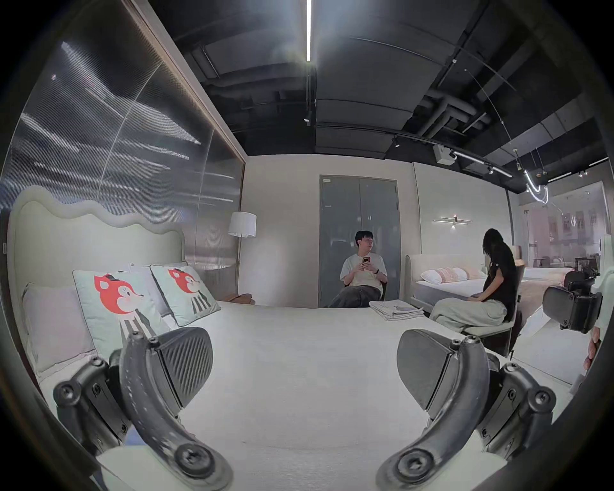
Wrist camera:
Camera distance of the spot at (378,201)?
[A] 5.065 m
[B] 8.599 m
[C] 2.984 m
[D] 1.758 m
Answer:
C
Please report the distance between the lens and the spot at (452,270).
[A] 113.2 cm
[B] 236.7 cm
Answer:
B
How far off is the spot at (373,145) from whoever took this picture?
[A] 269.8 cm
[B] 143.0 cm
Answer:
A
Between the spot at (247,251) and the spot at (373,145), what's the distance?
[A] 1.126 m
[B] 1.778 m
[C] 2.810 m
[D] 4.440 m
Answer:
C
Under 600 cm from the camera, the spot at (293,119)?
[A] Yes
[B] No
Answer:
A
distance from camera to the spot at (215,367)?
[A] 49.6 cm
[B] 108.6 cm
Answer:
A
